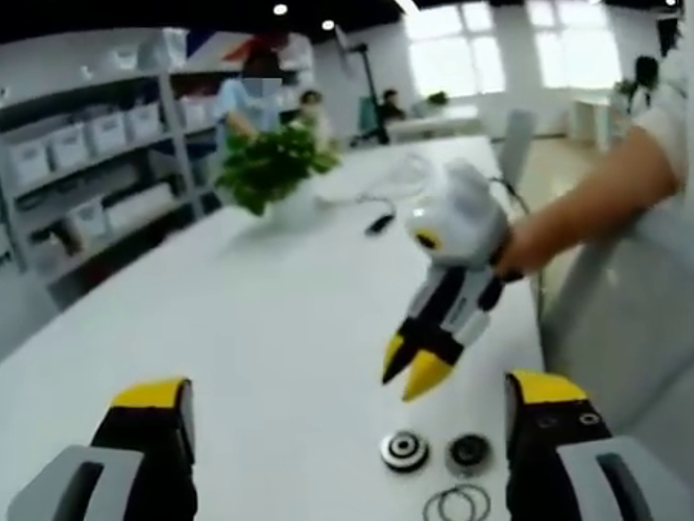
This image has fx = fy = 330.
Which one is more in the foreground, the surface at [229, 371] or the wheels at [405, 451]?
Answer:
The wheels at [405, 451].
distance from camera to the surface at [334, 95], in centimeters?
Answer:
480.6 cm.
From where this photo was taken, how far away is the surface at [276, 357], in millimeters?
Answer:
448 mm.
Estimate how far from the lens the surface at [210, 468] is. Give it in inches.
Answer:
11.3 in.
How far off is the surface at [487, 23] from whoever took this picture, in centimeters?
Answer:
368.0 cm.
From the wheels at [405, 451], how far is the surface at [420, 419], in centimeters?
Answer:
5.5 cm.
